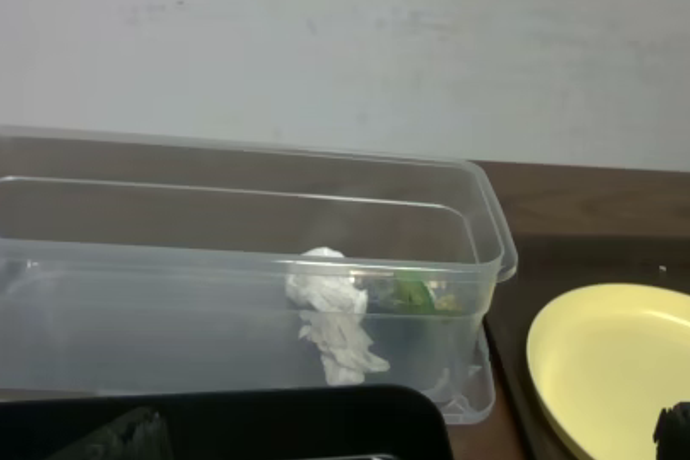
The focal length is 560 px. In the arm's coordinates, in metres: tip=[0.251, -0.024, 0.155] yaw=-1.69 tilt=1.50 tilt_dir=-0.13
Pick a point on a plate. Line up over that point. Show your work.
Plate: pixel (639, 348)
Where the gripper would land: below the picture
Gap right in the picture: about 0.171 m
Gap up in the picture: about 0.215 m
Picture right, in the arm's axes = (cos(yaw), sin(yaw)) = (cos(-1.69), sin(-1.69)) = (-0.119, -0.993)
Picture up, in the arm's axes = (-sin(yaw), cos(yaw)) = (0.993, -0.119)
Move = gap right * picture right + gap up * picture up = 0.171 * (-0.119, -0.993) + 0.215 * (0.993, -0.119) = (0.193, -0.195) m
New position = tip + move = (0.251, -0.024) + (0.193, -0.195) = (0.444, -0.219) m
Length of the move = sqrt(0.193^2 + (-0.195)^2) = 0.274 m
Lined up already (within 0.02 m)? 0.274 >= 0.02, so no
